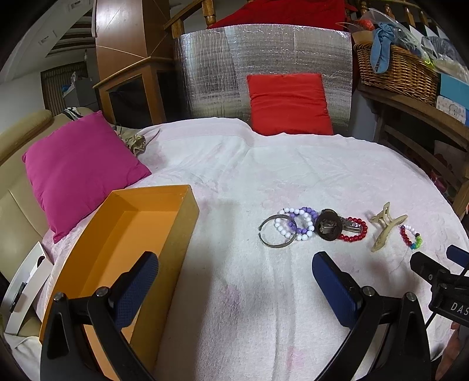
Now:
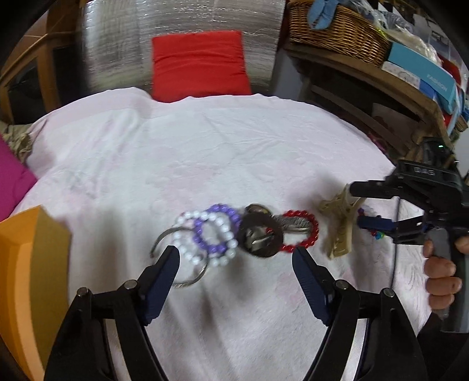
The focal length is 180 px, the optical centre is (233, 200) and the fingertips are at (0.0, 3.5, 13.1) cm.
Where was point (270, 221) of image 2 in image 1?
[336, 218]
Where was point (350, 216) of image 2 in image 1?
[391, 226]
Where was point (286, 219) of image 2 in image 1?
[346, 221]
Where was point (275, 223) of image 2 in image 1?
[339, 220]
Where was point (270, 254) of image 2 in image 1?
[332, 239]
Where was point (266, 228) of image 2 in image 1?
[333, 221]
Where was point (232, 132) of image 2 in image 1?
[316, 165]
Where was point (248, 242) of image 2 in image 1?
[321, 228]
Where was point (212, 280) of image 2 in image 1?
[295, 247]
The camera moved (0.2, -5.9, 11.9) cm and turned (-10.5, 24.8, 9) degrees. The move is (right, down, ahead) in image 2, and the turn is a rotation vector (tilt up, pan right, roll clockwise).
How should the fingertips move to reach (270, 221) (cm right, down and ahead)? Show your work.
Same point in image 1: (336, 218)
Lens distortion: large, but it mostly cancels out here
Corrected for the turn = (336, 218) rotated by (10.5, -24.8, -9) degrees = (248, 176)
Shift in y = 176 - 221 = -45 px
Pixels from centre = 176 - 200 = -24 px
Depth = (focal length * move down - pixels from centre * move ahead) / shift = (180 * (-5.9) - (-24) * 11.9) / (-45) = (-1062 - (-285.6)) / (-45) = -776.4 / (-45) = 17.3 cm
Right of the camera = (x - centre x) * depth / focal length = (270 - 233) * 17.3 / 180 = 3.6 cm
Down from the camera = (y - centre y) * depth / focal length = (221 - 200) * 17.3 / 180 = 2.0 cm
Offset = (right, down, depth) - fingertips = (3.6, 2.0, 17.3) - (0.0, 3.5, 13.1) = (3.6, -1.5, 4.2) cm
Between the fingers? no
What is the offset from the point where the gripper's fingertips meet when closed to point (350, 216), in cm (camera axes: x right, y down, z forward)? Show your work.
Same point in image 1: (391, 226)
Lens distortion: too large to triangulate
Depth by eye ≈ 18.4 cm
Right of the camera ≈ 14.0 cm
Down from the camera ≈ 1.9 cm
Offset = (right, down, depth) - fingertips = (14.0, 1.9, 18.4) - (0.0, 3.5, 13.1) = (14.0, -1.6, 5.3) cm
Between the fingers? no
